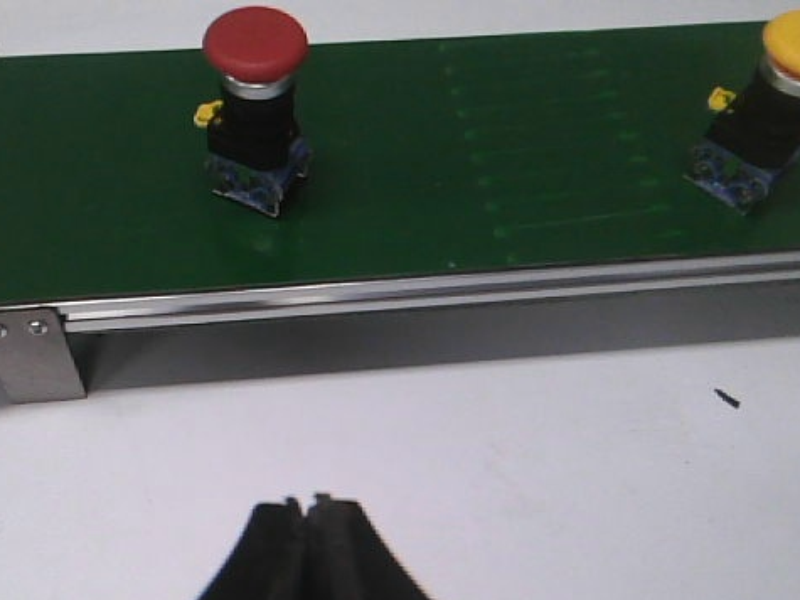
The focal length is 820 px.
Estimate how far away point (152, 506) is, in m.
0.354
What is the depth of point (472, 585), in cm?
34.0
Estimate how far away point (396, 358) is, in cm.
39.9
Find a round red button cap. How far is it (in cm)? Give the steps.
Location: (256, 42)
Edges: (202, 45), (307, 45)
Size in the image = 307 - 202 = 105 px
True size ≈ 3.8 cm
Distance = focal length * true size / size in the image = 820 * 3.8 / 105 = 29.7 cm
